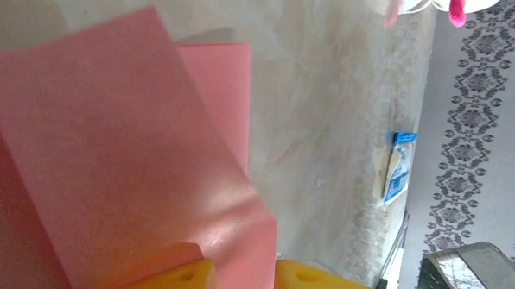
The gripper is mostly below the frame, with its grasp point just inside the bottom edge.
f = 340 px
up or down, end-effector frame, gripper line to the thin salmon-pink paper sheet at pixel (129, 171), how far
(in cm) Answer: 3.7 cm up.
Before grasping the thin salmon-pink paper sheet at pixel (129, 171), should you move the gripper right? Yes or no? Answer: No.
